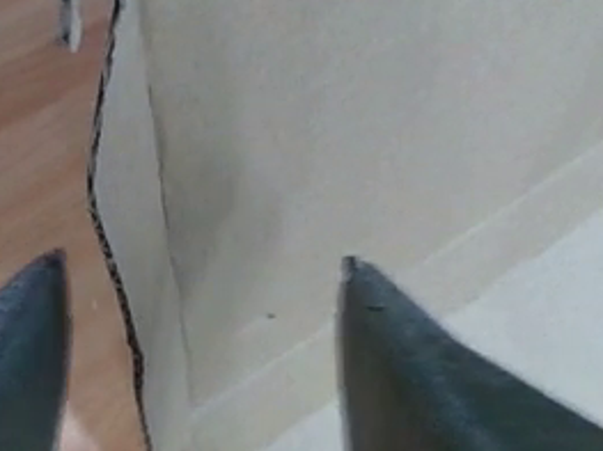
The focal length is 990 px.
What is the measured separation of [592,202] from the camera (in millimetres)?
290

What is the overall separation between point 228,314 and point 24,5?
10.1cm

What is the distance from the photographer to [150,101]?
0.427 feet

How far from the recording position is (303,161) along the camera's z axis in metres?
0.168

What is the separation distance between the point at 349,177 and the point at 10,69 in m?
0.100

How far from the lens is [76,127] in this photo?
0.244 metres

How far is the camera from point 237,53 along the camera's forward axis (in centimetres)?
13.6

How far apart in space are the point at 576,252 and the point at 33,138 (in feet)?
0.508

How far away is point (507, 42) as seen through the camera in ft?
0.612

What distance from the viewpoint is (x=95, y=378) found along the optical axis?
9.54 inches

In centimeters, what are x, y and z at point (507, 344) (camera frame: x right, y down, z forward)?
(5.6, 3.3, 28.3)

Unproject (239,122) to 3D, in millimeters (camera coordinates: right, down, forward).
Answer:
(-10, -16, 148)

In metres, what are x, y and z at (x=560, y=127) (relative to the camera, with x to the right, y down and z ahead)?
(0.059, -0.023, 0.234)

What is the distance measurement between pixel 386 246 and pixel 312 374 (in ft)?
0.152

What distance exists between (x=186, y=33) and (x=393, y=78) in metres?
0.052

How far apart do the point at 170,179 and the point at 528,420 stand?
0.072 meters

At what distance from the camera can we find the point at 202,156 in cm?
14.8

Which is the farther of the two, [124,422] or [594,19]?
[124,422]

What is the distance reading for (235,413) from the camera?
23.2 centimetres
